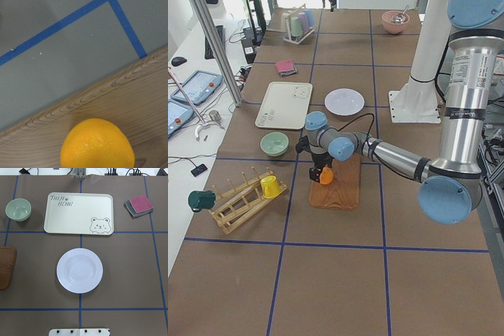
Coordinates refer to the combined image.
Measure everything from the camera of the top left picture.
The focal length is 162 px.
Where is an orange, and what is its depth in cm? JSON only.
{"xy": [97, 144], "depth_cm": 14.5}
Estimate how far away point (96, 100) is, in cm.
19.2
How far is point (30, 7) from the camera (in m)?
0.20
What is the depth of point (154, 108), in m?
0.19
